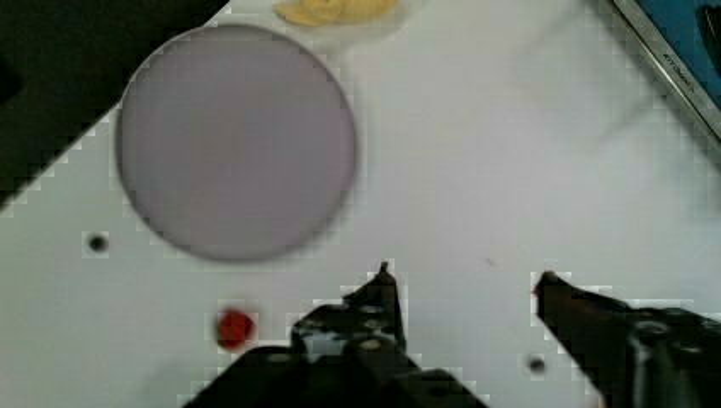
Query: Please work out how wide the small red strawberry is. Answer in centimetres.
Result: Approximately 4 cm.
